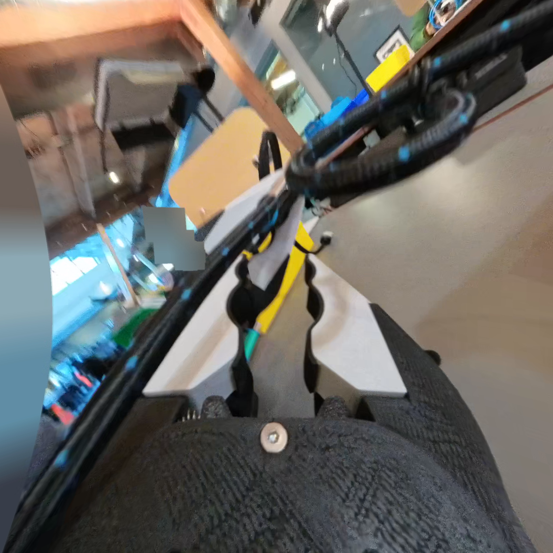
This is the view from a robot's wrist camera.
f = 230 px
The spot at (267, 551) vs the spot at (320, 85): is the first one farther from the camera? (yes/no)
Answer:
No.
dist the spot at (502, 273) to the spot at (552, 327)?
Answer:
Approximately 5 cm.
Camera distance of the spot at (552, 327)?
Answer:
Approximately 13 cm.
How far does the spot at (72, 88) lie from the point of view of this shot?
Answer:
Approximately 185 cm.
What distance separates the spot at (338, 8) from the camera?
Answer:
Approximately 122 cm.
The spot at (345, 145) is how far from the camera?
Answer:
Approximately 166 cm.
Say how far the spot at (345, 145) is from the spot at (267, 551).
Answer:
Approximately 196 cm.
